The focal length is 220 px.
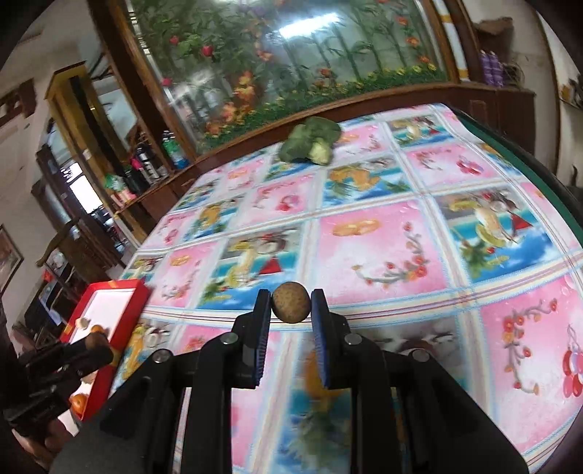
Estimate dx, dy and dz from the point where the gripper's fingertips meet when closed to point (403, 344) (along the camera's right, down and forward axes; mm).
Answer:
(80, 37, 3)

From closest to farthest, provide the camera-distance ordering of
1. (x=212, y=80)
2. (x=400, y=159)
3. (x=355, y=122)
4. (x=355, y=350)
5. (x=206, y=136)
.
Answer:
(x=355, y=350), (x=400, y=159), (x=355, y=122), (x=212, y=80), (x=206, y=136)

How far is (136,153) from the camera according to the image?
60.28 inches

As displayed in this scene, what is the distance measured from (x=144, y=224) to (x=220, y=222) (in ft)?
6.74

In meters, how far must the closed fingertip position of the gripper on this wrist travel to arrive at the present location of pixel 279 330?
0.07

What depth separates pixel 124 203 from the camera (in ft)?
5.46

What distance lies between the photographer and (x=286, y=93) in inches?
44.47

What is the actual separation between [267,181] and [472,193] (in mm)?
376

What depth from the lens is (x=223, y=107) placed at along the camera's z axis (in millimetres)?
1195

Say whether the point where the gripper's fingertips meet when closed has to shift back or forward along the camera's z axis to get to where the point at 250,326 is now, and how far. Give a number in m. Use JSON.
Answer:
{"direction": "back", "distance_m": 0.042}

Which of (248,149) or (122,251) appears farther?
(122,251)

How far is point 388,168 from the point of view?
311 mm

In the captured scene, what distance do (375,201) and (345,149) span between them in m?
0.21

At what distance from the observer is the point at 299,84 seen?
3.537 feet

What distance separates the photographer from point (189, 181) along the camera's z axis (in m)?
1.47

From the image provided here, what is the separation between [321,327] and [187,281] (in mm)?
269

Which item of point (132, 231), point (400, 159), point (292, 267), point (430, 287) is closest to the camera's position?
point (430, 287)

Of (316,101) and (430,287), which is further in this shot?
(316,101)

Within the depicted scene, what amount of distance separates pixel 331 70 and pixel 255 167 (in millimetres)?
952

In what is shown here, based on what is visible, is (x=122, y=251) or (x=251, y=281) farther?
(x=122, y=251)

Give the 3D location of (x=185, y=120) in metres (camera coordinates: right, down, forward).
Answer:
(-0.731, -0.846, 1.297)

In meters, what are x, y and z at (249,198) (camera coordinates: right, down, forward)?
(-0.077, -0.082, 0.427)

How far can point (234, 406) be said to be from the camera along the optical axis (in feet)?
0.46

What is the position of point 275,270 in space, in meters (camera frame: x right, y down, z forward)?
(-0.015, 0.033, 0.245)

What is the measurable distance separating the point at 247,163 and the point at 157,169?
4.887 ft

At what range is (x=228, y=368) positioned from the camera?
0.07 metres

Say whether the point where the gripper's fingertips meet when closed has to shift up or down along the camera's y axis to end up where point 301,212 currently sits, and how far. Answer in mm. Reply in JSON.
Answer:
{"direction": "up", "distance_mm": 76}
